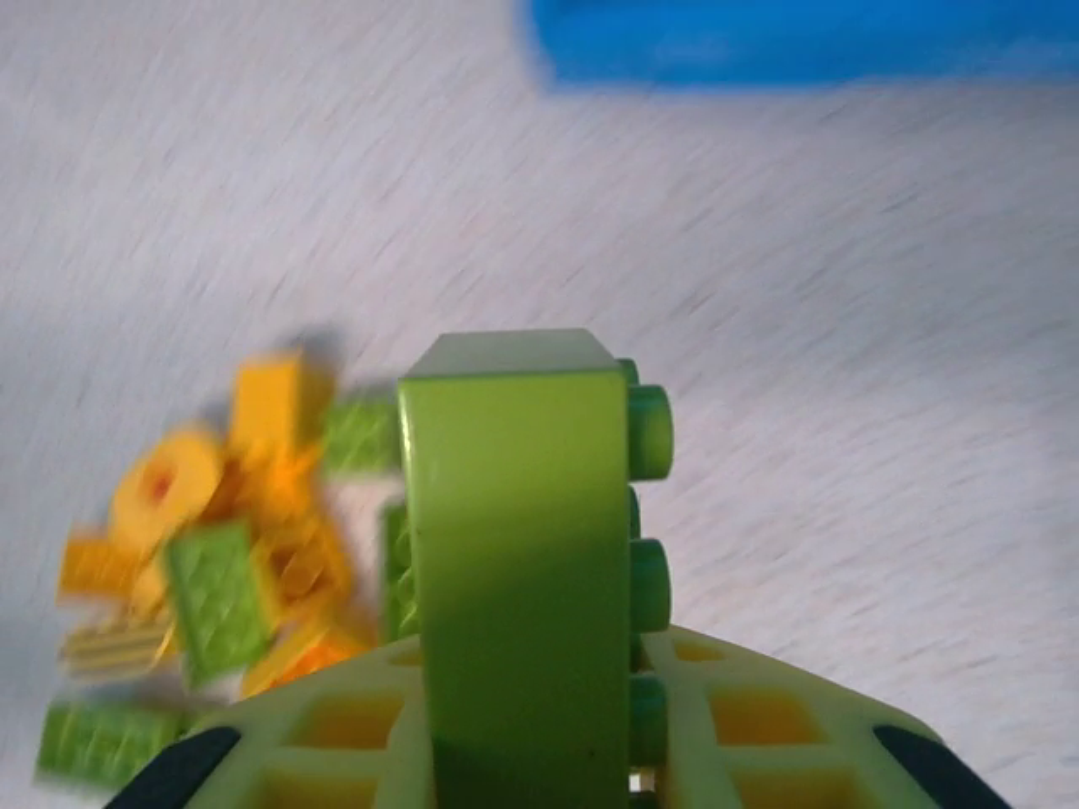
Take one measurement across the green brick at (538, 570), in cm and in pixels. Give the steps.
Physical span ≈ 1.9 cm
Endpoints: (416, 578), (629, 565)
Span in pixels = √((629 − 416)² + (578 − 565)²) = 213 px
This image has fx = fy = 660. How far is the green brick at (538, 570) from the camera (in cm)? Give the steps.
Depth = focal length × physical span ÷ span in pixels = 660 × 1.9 ÷ 213 = 5.9 cm
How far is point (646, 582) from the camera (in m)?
0.069
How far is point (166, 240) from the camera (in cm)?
35.3
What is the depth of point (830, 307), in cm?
24.5
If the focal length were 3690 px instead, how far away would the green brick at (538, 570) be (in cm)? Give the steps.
Depth = focal length × physical span ÷ span in pixels = 3690 × 1.9 ÷ 213 = 32.9 cm
